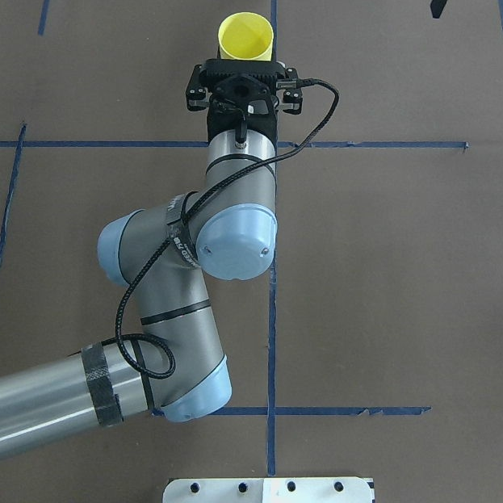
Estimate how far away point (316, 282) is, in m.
0.819
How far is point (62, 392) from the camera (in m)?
0.528
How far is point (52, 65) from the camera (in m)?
0.943
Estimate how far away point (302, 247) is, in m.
0.839
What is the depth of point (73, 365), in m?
0.545
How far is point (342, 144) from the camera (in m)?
0.898
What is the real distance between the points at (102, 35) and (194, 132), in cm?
25.4
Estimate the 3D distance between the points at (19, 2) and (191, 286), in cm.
70.7
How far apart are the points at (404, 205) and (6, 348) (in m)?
0.608
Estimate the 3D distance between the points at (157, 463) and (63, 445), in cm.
12.6
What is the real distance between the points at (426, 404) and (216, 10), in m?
0.722
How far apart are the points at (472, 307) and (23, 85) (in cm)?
79.0
